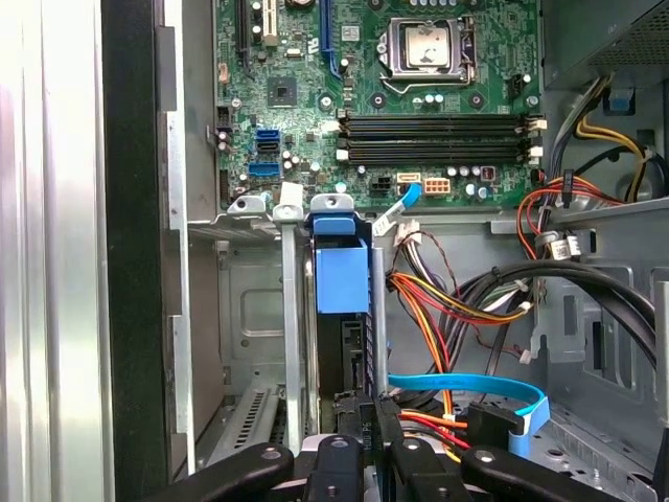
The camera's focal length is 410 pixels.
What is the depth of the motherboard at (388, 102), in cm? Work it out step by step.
Real span ~ 24.6 cm
Opposite edges: (216, 104), (539, 102)
Apparent span = sqrt((539 - 216)**2 + (104 - 102)**2) = 323 px
Depth = focal length * real span / apparent span = 410 * 24.6 / 323 = 31.2 cm
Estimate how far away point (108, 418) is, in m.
0.321
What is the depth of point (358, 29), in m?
0.312
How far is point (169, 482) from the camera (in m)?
0.150
